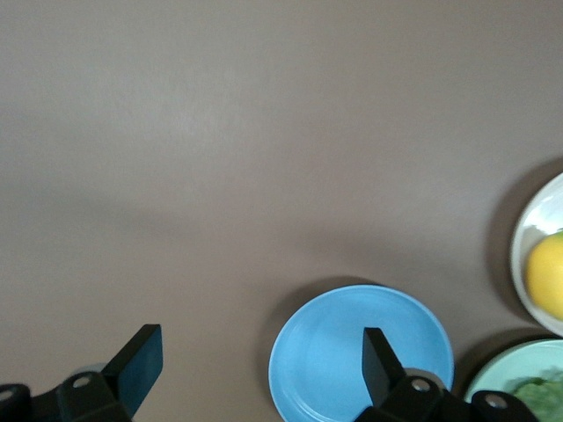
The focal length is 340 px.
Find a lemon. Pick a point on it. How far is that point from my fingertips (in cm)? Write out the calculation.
Where the fingertips would meet: at (262, 343), depth ~ 16.4 cm
Lemon: at (544, 272), depth ~ 34.1 cm
Ahead = object depth - fingertip depth = 34.1 - 16.4 = 17.7 cm
Right of the fingertips ~ 27.2 cm
Down from the fingertips ~ -0.4 cm
Distance = sqrt(ahead**2 + right**2 + down**2) = sqrt(17.7**2 + 27.2**2 + (-0.4)**2) = 32.5 cm
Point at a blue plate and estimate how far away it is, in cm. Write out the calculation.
Location: (318, 384)
Edge pixels: (269, 380), (439, 322)
Apparent span = sqrt((439 - 269)**2 + (380 - 322)**2) = 180 px
Actual span ~ 19.4 cm
Distance = focal length * actual span / apparent span = 340 * 19.4 / 180 = 36.6 cm
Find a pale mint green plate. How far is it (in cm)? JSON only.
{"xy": [538, 358], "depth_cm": 37.8}
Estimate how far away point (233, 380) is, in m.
0.395
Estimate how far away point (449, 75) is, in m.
0.350
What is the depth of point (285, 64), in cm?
34.9
